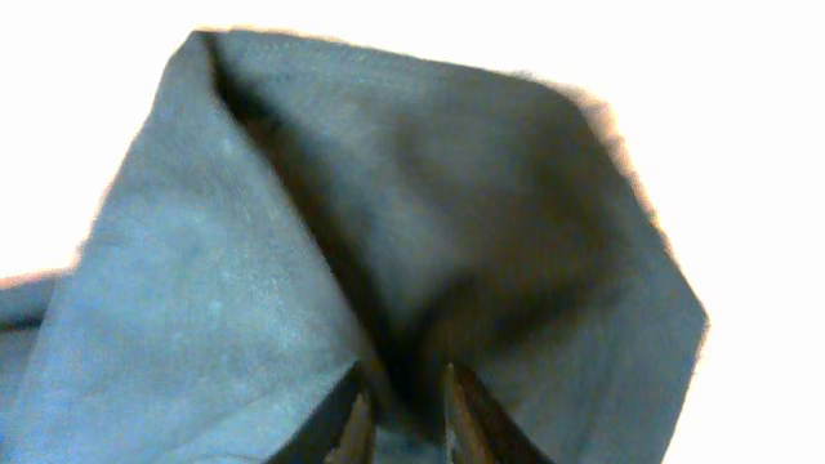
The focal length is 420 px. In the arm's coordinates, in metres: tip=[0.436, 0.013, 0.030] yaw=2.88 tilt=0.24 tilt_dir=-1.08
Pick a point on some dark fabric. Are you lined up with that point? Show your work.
Dark fabric: at (499, 258)
Spot straight below the gripper: (428, 310)
Error right in the image ~ 0.022 m
Error up in the image ~ 0.016 m
Image right, in the arm's axes = (cos(yaw), sin(yaw)) = (cos(2.88), sin(2.88)) = (-0.966, 0.259)
Image up, in the arm's axes = (-sin(yaw), cos(yaw)) = (-0.259, -0.966)
Move = error right * image right + error up * image up = 0.022 * (-0.966, 0.259) + 0.016 * (-0.259, -0.966) = (-0.025, -0.010) m
Goal = tip + move = (0.436, 0.013) + (-0.025, -0.010) = (0.411, 0.003) m
Length of the move = sqrt((-0.025)**2 + (-0.010)**2) = 0.027 m
Lined up (within 0.02 m)? 0.027 >= 0.02, so no
